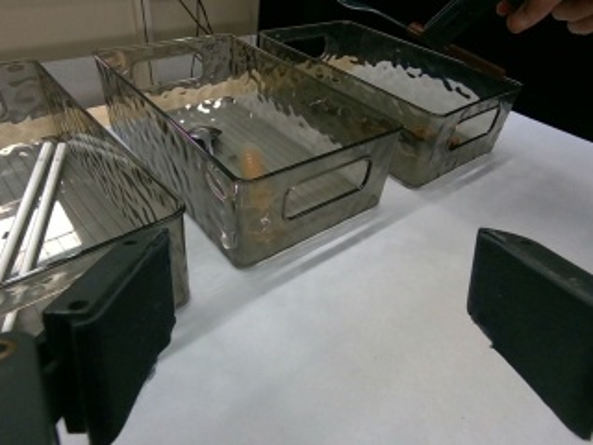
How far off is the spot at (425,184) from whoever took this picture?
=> 389 mm
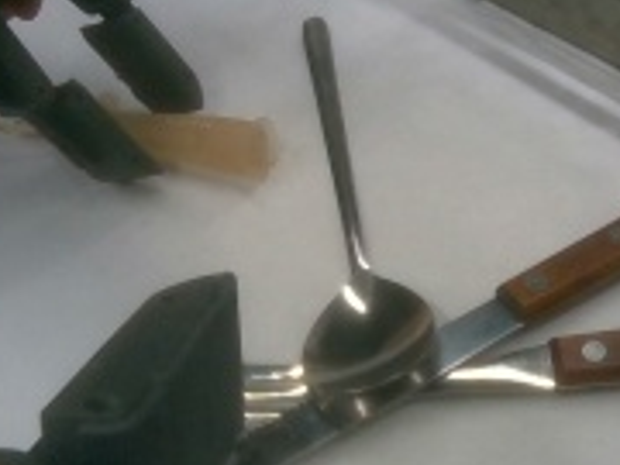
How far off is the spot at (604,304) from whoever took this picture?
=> 196 mm
